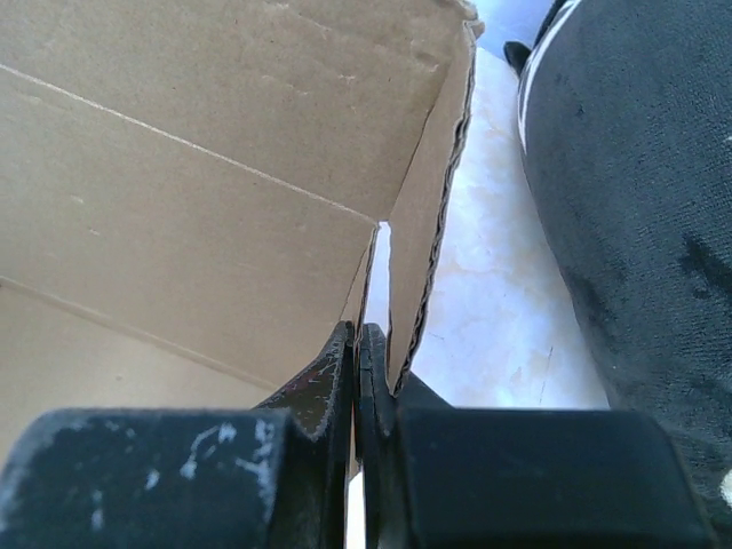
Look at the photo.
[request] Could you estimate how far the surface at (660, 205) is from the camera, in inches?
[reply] 8.6 inches
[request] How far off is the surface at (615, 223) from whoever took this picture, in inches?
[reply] 9.5 inches
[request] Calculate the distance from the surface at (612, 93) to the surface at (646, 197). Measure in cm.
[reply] 5.8 centimetres
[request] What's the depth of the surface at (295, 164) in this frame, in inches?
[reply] 5.7 inches
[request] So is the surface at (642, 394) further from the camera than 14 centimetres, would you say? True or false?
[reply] true
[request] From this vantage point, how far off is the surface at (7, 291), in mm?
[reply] 326 millimetres
